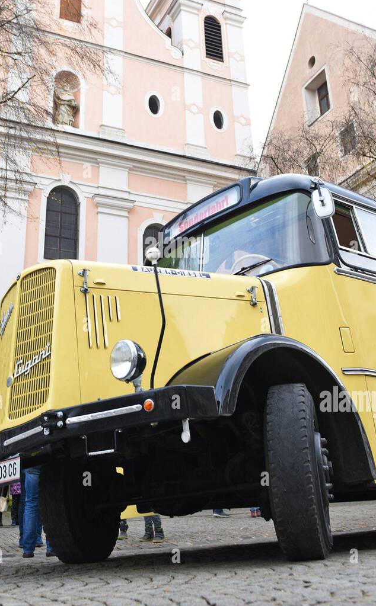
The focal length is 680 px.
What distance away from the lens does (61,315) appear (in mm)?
4381

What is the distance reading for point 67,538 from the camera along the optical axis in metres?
5.18

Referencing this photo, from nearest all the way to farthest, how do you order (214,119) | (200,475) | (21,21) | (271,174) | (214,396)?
(214,396)
(200,475)
(21,21)
(271,174)
(214,119)

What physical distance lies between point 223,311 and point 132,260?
17898mm

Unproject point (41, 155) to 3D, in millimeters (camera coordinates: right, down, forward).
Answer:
(-3823, -3845, 17409)

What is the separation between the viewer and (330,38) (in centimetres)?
2646

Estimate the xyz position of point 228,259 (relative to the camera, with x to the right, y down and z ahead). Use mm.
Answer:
(336, -365, 5676)

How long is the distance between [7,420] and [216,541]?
4.52 meters

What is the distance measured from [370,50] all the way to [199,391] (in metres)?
20.7

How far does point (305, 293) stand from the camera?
5.11 meters

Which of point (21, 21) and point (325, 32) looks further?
point (325, 32)

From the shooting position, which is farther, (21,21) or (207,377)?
(21,21)

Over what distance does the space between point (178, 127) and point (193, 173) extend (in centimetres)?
209

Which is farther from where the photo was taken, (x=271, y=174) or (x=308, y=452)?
(x=271, y=174)

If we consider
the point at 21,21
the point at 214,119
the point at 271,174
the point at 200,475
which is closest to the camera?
the point at 200,475

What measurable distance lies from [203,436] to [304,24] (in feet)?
91.6

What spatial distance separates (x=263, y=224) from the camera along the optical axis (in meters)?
5.56

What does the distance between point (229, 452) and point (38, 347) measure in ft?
4.91

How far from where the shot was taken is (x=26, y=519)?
7.56 meters

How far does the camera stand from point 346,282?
5.36 m

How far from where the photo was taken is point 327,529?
167 inches

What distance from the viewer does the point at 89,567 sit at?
16.2ft

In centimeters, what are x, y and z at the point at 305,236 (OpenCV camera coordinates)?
(92, -52, 533)
